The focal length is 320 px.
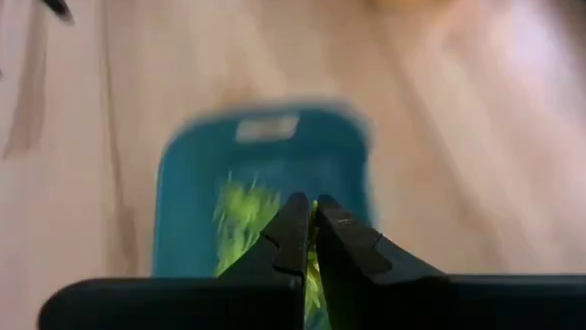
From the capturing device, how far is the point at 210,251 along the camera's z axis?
191 millimetres

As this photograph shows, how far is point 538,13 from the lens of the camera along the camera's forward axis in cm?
23.2

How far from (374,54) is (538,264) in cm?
16.4

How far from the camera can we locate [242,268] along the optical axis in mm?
61

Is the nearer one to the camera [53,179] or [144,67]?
[53,179]

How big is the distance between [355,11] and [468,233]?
6.98 inches

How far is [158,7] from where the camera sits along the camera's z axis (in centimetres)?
27.4

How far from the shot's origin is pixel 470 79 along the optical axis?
0.221 metres

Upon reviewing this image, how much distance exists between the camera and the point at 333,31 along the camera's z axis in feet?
0.808

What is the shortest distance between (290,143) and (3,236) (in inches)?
8.27

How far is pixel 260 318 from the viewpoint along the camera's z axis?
0.037m

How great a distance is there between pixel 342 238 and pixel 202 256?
0.135 m

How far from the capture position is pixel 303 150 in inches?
7.64

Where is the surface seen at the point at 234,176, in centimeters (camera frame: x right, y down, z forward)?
(-3.7, 0.7, 20.5)

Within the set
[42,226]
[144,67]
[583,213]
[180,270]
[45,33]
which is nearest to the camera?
[180,270]

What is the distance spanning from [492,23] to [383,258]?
9.52 inches

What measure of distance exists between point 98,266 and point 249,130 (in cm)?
13.5

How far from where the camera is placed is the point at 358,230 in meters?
0.079

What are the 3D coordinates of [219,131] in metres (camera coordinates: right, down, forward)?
(-0.039, -0.018, 0.172)

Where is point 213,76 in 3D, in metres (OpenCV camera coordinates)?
(-0.061, -0.067, 0.244)

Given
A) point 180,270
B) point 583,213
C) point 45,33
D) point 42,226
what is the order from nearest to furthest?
1. point 180,270
2. point 583,213
3. point 42,226
4. point 45,33

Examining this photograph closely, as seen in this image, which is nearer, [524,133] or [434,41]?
[524,133]

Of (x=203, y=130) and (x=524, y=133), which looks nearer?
(x=203, y=130)
